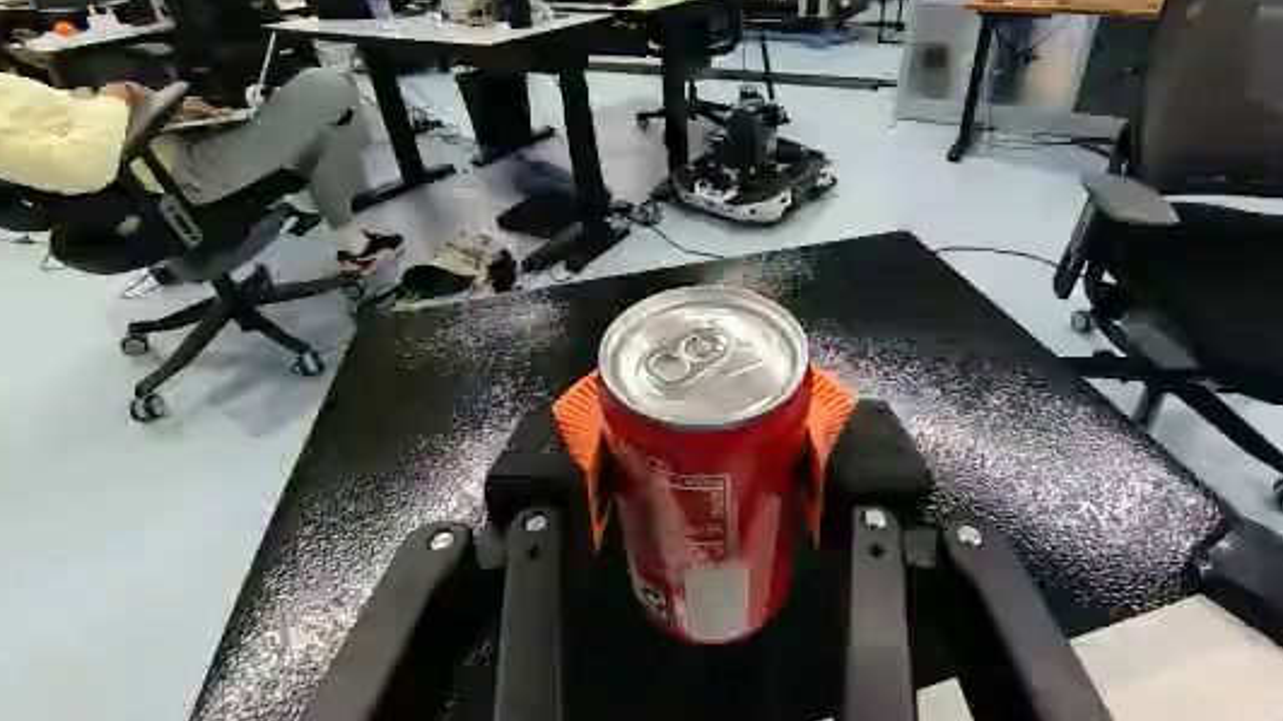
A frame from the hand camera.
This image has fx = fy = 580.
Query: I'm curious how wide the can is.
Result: 4.6cm
